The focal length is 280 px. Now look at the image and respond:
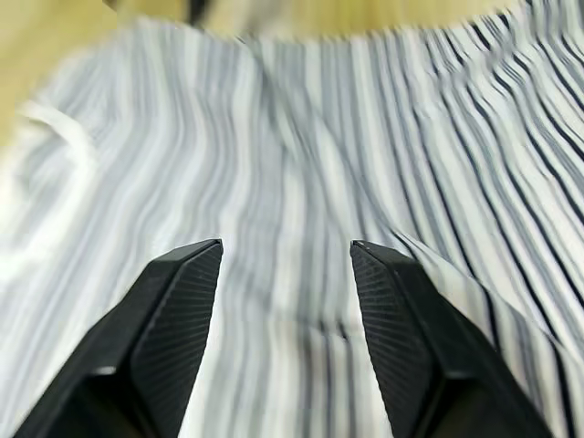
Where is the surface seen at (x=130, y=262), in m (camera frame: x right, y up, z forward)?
(-0.112, -0.019, 0.189)

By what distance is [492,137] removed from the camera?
8.55 inches

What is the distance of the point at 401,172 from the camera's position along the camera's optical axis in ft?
0.691

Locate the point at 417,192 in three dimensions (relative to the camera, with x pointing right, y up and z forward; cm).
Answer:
(9.0, 3.1, 20.3)

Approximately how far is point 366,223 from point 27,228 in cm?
25.1

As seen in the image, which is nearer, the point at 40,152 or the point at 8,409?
the point at 8,409

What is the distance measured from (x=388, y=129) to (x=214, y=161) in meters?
0.146

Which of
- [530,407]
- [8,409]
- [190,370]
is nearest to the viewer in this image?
[530,407]

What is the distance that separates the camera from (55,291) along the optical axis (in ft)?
0.600

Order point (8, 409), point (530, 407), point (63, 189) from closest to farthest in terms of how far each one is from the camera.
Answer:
point (530, 407), point (8, 409), point (63, 189)

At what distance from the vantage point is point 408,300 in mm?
61

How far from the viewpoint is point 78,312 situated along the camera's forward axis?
175mm

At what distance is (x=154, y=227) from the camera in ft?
0.661

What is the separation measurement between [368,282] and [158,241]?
164 mm

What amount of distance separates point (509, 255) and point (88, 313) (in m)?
0.268

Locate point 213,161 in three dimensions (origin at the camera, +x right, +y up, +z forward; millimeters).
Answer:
(-66, 60, 225)

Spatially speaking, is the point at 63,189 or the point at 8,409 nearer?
the point at 8,409

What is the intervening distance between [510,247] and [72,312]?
0.282m

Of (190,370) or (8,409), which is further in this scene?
(8,409)

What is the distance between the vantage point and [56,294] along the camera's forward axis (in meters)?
0.182

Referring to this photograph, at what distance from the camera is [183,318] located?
71mm

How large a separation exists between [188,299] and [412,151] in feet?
0.684

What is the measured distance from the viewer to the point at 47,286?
0.607ft
